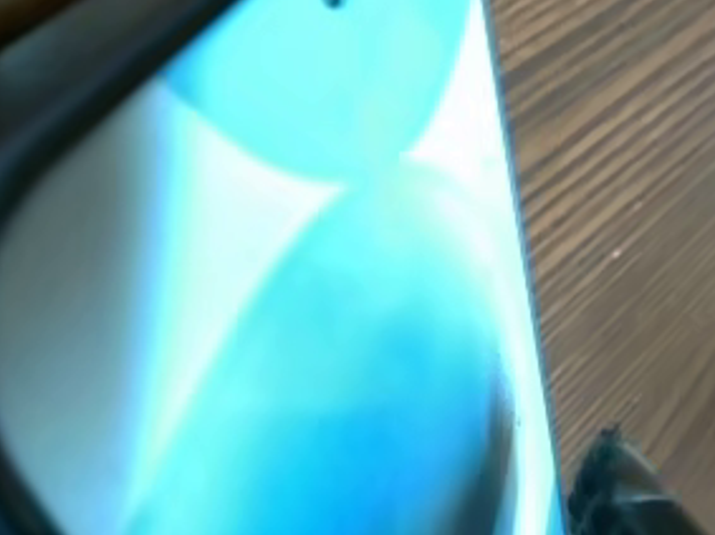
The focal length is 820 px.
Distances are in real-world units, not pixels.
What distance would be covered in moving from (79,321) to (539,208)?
0.08 meters

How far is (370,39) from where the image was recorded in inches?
2.75

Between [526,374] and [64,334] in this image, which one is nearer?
[64,334]

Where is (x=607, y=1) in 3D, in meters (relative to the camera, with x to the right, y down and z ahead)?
(0.037, -0.040, 0.117)

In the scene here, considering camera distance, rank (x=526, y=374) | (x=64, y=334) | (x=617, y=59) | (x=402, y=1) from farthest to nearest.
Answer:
(x=617, y=59)
(x=526, y=374)
(x=402, y=1)
(x=64, y=334)

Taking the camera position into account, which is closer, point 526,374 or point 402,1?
point 402,1

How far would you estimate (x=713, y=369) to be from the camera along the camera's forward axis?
0.625 feet

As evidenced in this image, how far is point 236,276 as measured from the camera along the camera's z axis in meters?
0.06

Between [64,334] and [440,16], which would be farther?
[440,16]

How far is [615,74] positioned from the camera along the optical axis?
0.408 feet

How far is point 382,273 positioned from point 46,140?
3.2 cm

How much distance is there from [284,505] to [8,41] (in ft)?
0.14

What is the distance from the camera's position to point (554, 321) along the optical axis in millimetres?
135

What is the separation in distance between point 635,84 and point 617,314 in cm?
4.3

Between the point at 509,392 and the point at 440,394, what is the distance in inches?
0.54

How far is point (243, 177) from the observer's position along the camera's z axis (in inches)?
2.40

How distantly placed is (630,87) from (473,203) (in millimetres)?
59

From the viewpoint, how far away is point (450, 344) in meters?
0.08

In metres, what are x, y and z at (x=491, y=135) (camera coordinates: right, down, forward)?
(0.014, -0.014, 0.087)

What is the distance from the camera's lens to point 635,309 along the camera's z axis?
15.4 cm

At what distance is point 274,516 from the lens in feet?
0.21

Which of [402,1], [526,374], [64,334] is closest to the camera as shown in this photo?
[64,334]

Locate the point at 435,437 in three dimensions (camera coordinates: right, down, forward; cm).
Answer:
(0.8, 1.7, 8.1)
